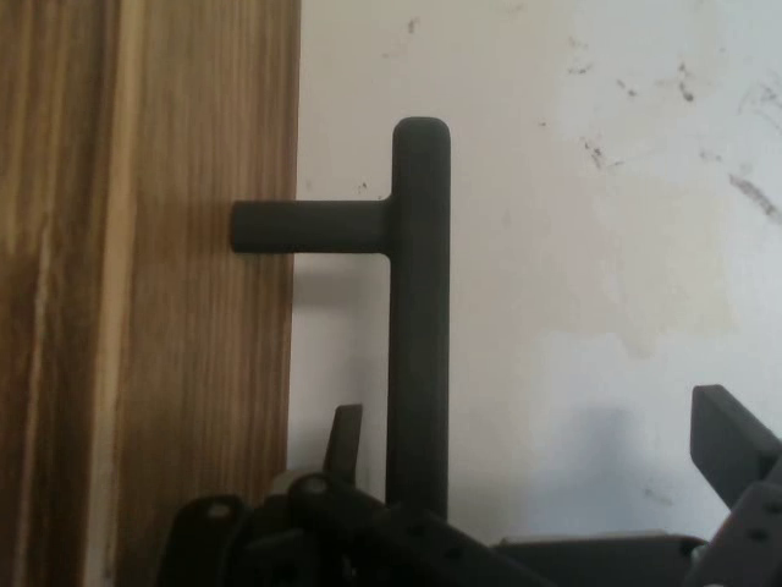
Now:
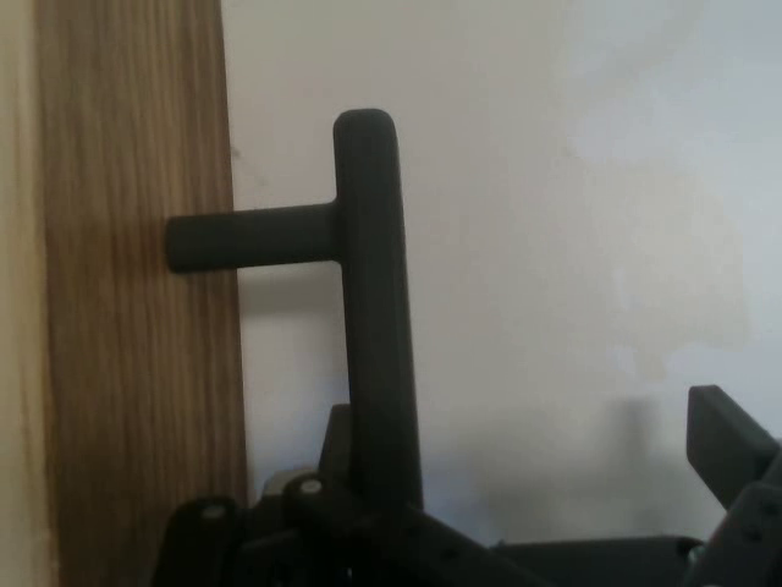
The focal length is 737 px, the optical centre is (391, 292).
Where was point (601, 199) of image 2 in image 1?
out of view
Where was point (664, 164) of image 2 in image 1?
out of view
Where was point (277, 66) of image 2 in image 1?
out of view
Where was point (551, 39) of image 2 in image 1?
out of view
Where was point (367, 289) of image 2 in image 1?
moved
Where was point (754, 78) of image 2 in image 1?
out of view
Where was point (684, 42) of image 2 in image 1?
out of view
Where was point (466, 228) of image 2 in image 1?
out of view
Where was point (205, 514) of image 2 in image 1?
on the gripper
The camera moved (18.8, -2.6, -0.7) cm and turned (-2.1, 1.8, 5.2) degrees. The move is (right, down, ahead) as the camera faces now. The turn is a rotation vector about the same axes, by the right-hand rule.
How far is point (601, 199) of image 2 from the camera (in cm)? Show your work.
In image 1: out of view, so can't triangulate
Depth by eye ≈ 23.5 cm
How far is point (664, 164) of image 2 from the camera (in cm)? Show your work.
In image 1: out of view, so can't triangulate
Depth by eye ≈ 23.4 cm
